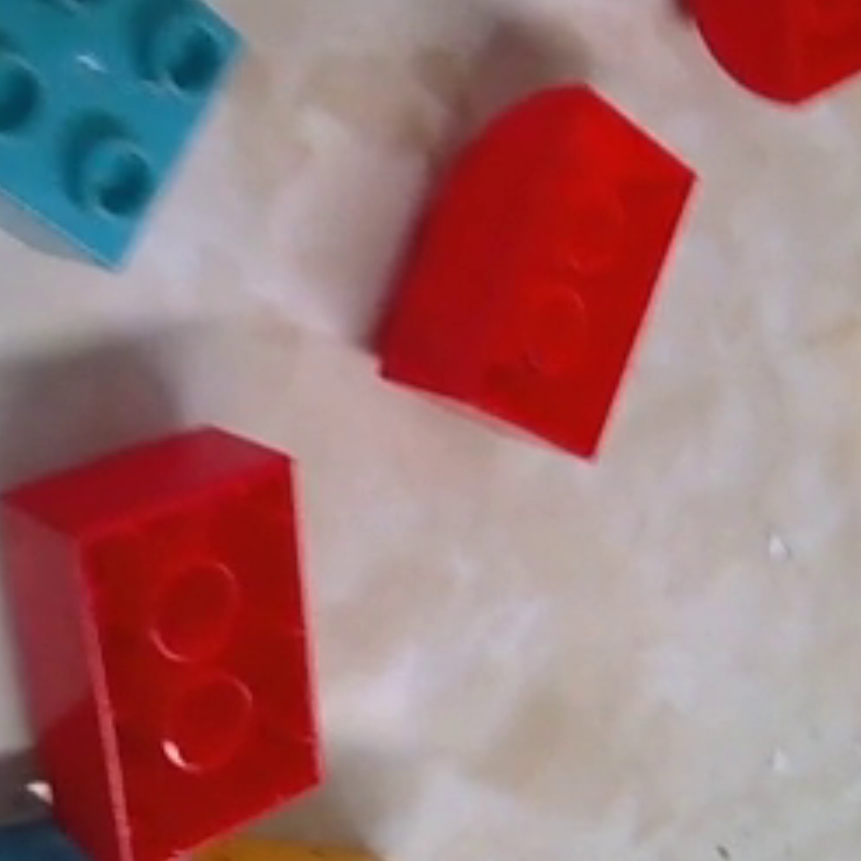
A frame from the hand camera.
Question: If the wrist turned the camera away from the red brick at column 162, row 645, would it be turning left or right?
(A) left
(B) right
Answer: (B)

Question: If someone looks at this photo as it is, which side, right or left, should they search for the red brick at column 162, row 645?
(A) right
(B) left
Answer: (B)

